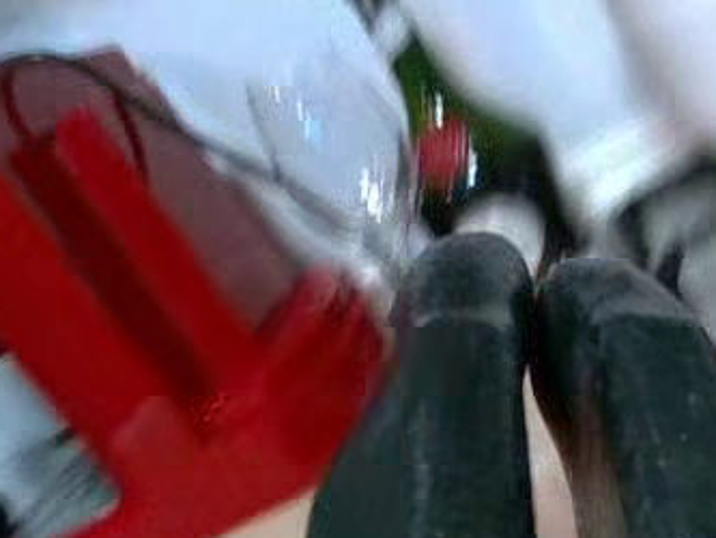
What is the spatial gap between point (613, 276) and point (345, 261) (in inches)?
20.77

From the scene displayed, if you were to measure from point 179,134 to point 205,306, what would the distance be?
0.442ft

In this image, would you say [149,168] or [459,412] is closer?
[459,412]

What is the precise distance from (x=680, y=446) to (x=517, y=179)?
1.547 feet

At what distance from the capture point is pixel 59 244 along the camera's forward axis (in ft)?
1.554

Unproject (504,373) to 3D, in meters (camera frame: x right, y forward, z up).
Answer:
(0.012, 0.069, -0.008)

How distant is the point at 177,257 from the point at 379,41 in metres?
0.173

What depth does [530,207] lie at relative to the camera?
20.68 inches

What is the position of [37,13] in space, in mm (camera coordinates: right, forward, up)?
(-227, 640, 183)

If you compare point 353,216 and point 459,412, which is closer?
point 459,412

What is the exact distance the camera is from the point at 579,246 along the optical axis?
540mm

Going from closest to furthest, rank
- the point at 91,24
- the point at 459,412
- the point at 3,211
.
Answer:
the point at 459,412
the point at 3,211
the point at 91,24

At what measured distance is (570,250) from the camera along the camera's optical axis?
539mm

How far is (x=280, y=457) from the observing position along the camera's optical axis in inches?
18.95

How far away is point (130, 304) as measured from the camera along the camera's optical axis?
491 mm

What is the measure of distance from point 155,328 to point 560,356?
43.3 cm

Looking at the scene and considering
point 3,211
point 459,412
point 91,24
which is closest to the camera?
point 459,412

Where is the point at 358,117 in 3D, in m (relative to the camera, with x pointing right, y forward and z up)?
(0.000, 0.525, 0.092)

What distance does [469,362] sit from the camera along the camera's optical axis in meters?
0.069

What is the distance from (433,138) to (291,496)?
0.218 m

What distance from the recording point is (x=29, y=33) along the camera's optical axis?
64.5 centimetres

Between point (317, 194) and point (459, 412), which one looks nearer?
point (459, 412)

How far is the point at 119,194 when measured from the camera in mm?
504
